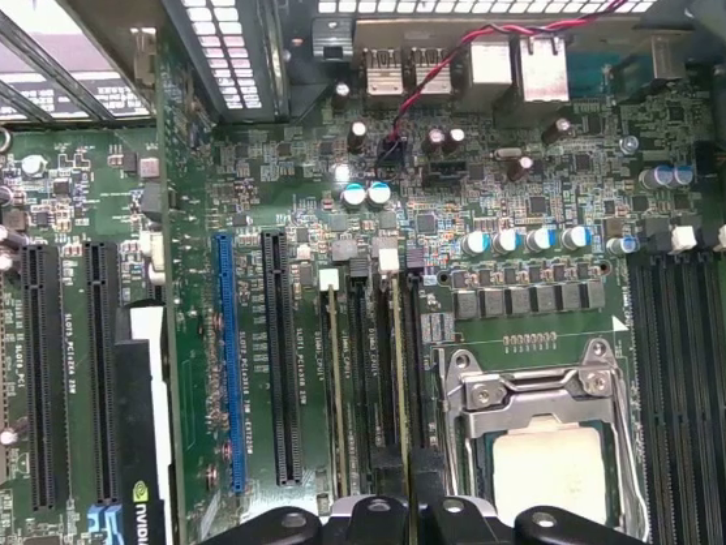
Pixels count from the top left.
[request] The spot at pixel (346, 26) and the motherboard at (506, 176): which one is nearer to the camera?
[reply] the spot at pixel (346, 26)
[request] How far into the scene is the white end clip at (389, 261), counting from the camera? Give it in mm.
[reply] 177 mm
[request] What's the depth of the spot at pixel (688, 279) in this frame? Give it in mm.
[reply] 204 mm
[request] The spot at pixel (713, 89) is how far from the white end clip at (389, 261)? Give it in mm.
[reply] 162 mm
